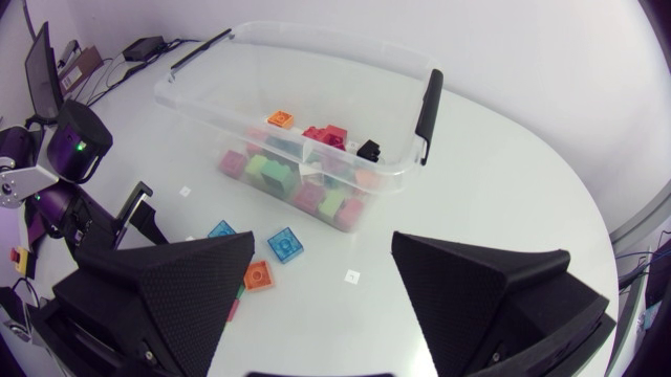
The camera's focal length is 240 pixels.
the spot at x=191, y=208-the spot at x=131, y=156 closer to camera	the spot at x=191, y=208
further back: the spot at x=524, y=176 or the spot at x=310, y=233	the spot at x=524, y=176
the spot at x=362, y=64 depth from viewpoint	10.6 inches
